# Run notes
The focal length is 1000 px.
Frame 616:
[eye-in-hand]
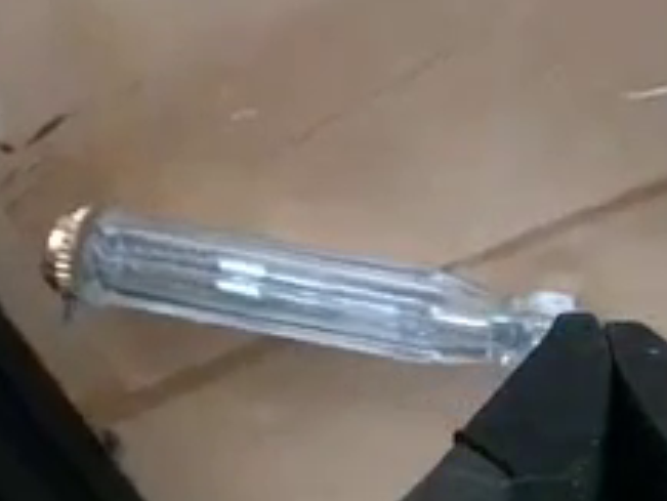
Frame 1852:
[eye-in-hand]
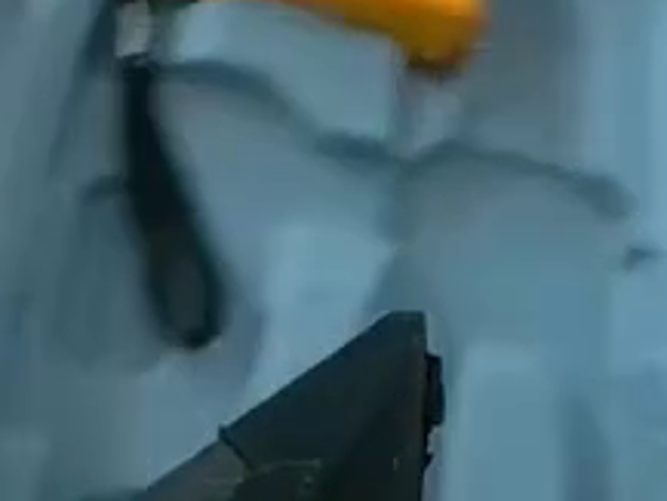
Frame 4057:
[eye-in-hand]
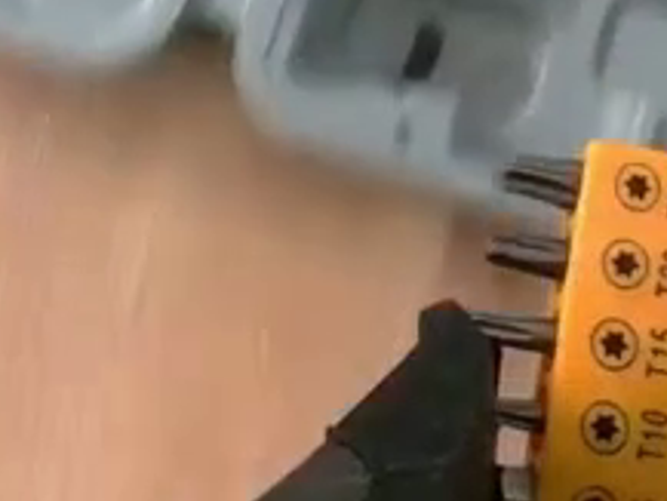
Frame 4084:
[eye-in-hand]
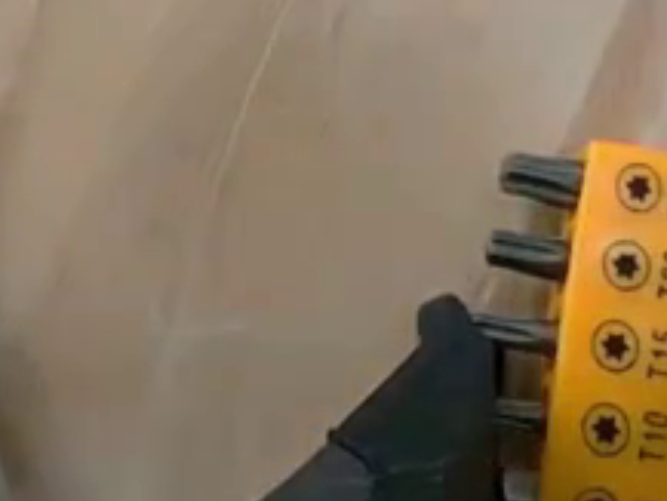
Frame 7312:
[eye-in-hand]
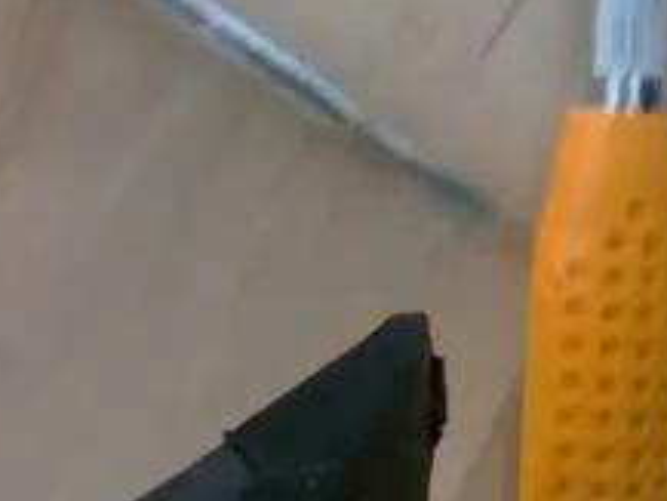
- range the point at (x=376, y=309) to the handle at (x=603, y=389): 3.3 cm.
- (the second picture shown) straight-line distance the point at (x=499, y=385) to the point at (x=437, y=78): 6.2 cm.
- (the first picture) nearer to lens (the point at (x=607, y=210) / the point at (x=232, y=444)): The point at (x=607, y=210).
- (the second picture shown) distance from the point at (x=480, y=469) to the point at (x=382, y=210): 5.1 cm.
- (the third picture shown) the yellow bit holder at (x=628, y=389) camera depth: 9.2 cm.
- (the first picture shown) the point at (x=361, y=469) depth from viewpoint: 16.7 cm.
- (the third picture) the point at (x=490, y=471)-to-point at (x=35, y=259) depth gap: 8.3 cm.
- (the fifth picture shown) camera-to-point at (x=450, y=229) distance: 13.8 cm.
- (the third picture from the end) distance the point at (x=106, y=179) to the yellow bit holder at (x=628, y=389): 10.2 cm.
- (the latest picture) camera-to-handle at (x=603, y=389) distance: 12.6 cm.
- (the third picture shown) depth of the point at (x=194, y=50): 16.6 cm.
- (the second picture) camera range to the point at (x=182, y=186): 18.2 cm.
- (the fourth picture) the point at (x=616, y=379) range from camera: 9.1 cm.
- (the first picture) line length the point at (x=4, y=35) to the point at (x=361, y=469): 8.6 cm.
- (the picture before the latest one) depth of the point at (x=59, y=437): 10.9 cm.
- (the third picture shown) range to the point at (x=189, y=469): 16.6 cm.
